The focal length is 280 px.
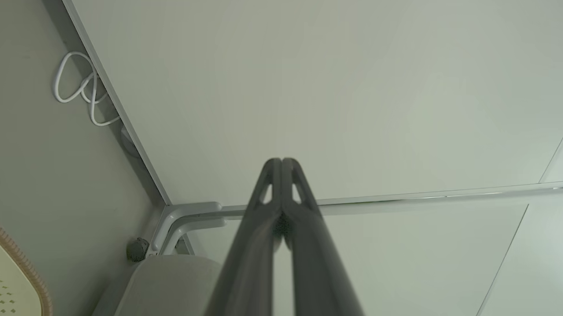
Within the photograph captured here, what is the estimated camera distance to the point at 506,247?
97.9cm

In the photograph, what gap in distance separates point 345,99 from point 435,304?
3.504 ft

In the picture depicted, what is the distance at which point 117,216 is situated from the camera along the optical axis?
2.548ft

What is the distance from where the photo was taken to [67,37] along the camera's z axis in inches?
25.81

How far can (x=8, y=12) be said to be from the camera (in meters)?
0.514

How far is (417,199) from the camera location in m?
0.871

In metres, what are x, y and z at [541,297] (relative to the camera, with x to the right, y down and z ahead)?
(1.140, 0.618, 1.177)

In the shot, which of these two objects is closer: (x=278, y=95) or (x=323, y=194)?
(x=278, y=95)

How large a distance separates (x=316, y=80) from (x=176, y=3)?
34.0 centimetres

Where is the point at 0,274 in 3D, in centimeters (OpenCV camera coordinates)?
(-37.0, 15.4, 36.7)

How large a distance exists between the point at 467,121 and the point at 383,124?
216mm

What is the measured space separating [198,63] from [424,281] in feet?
3.725

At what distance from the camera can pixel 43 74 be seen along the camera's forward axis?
1.920 ft

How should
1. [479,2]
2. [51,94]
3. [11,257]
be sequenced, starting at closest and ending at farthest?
[11,257], [479,2], [51,94]

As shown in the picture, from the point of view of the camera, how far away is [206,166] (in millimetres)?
823

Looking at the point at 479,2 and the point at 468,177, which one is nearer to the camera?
the point at 479,2

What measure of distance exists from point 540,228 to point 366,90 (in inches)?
32.48

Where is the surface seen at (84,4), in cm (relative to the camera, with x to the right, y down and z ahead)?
(-41.1, -32.2, 57.3)

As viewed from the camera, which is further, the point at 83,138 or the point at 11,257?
the point at 83,138

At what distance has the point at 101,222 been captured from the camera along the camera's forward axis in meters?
0.723

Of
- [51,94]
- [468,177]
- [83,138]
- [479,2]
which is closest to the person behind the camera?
[479,2]

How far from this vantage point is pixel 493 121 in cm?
70.8

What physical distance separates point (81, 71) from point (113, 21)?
0.601ft
